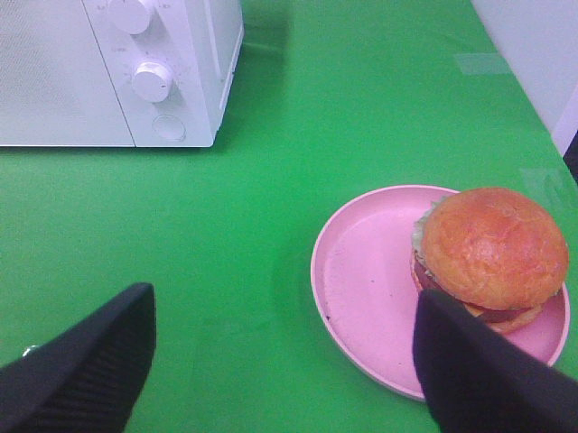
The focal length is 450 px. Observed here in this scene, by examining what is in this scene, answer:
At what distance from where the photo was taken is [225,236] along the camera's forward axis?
447 millimetres

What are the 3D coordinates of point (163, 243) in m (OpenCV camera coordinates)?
(-0.123, 0.043, 0.445)

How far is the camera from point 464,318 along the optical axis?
0.335 feet

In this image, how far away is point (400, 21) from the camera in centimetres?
72.9

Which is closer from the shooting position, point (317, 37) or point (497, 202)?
point (497, 202)

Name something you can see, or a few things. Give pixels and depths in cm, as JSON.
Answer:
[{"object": "pink plate", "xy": [361, 280], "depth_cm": 40.7}, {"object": "burger", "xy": [488, 248], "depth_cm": 30.9}]

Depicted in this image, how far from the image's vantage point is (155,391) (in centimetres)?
35.5

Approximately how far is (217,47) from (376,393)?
1.274 feet

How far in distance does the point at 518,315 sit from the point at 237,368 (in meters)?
0.22

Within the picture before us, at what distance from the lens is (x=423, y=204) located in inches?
17.94

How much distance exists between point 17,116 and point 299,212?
0.32m

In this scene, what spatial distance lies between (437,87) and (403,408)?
422mm

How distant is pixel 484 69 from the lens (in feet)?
2.07

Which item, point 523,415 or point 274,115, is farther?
point 274,115

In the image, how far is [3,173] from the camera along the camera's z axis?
52.2cm

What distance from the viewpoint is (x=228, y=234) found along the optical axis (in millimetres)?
449

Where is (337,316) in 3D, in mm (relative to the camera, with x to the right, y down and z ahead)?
(40, 98, 381)

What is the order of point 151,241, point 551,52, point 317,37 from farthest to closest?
point 317,37 > point 551,52 > point 151,241
